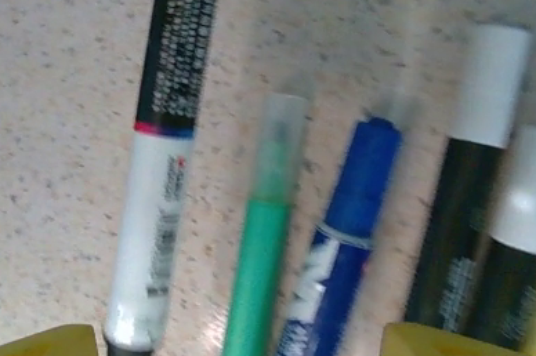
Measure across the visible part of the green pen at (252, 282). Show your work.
Physical size ~ 1.5 cm
Opposite edges: (234, 280), (278, 287)
Size in pixels = sqrt((278 - 234)**2 + (287 - 280)**2) = 45 px
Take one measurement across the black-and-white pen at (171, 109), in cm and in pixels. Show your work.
Physical size ~ 1.5 cm
Opposite edges: (136, 104), (196, 114)
Size in pixels = sqrt((196 - 136)**2 + (114 - 104)**2) = 61 px
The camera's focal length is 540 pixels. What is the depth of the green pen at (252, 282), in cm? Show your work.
Distance = focal length * physical size / size in pixels = 540 * 1.5 / 45 = 18.0 cm
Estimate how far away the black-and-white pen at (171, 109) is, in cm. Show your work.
Distance = focal length * physical size / size in pixels = 540 * 1.5 / 61 = 13.3 cm
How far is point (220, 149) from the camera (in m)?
0.201
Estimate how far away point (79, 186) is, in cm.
23.9
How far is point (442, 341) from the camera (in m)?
0.080
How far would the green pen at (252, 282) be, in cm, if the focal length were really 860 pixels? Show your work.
Distance = focal length * physical size / size in pixels = 860 * 1.5 / 45 = 28.7 cm
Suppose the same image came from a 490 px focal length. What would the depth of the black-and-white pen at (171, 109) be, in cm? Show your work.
Distance = focal length * physical size / size in pixels = 490 * 1.5 / 61 = 12.0 cm
